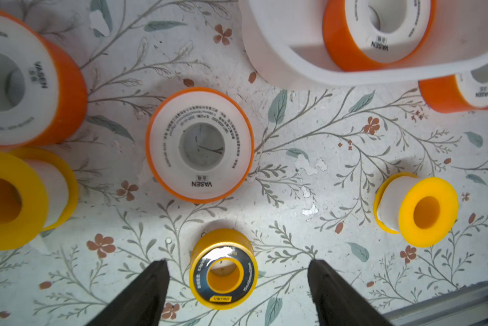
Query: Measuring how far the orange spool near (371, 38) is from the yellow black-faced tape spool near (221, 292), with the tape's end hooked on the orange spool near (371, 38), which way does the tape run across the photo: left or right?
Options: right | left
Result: left
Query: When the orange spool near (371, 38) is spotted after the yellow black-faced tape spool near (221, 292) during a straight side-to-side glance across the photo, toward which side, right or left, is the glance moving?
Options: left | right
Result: right
